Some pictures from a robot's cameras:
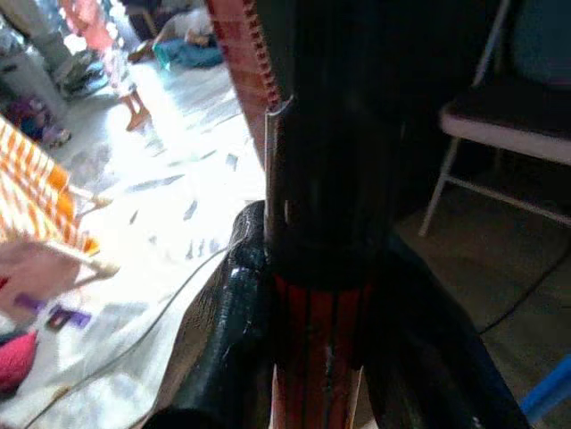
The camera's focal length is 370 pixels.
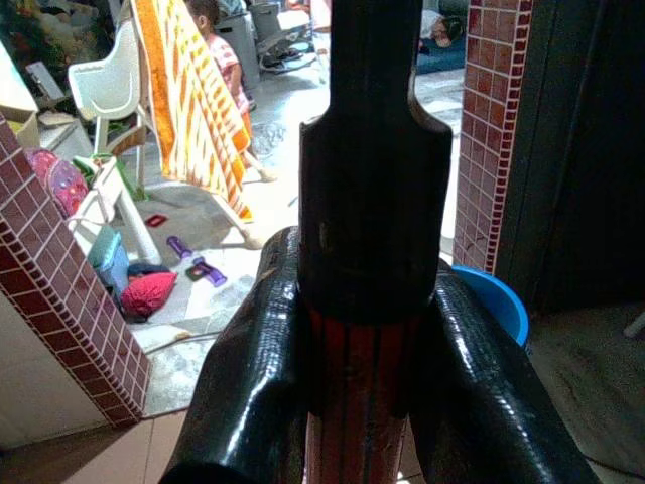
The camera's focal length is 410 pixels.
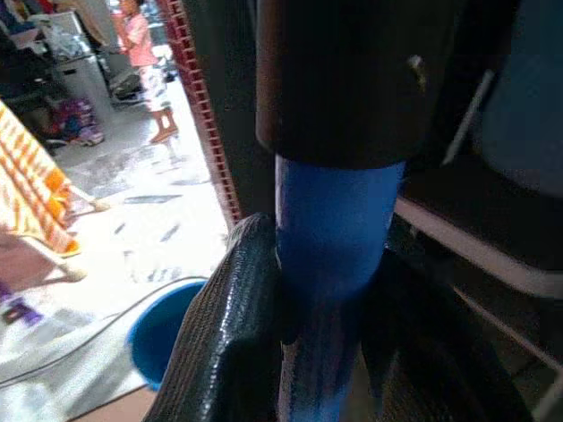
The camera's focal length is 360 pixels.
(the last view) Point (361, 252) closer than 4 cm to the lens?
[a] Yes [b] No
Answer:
[b]
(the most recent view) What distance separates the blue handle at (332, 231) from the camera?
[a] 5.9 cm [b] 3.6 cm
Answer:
[a]
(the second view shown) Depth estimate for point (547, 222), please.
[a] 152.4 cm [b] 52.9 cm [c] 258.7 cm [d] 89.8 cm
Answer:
[d]
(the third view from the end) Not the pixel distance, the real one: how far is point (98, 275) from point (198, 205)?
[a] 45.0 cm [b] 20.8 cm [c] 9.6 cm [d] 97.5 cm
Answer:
[a]
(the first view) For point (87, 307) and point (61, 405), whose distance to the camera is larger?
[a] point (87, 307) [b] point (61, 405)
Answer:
[a]
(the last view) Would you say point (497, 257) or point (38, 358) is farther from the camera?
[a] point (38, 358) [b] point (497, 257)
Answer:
[a]
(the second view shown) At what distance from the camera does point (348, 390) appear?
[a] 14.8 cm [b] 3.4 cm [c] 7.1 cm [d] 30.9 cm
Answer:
[c]
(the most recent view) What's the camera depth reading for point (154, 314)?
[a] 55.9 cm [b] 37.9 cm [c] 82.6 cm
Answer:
[c]
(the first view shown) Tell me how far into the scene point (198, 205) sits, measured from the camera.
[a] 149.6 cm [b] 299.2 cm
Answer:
[a]
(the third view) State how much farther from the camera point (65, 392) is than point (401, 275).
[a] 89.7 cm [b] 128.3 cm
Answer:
[a]
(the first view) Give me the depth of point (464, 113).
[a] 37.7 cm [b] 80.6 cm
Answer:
[b]
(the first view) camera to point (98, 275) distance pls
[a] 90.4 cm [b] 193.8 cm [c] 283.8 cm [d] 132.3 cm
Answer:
[d]
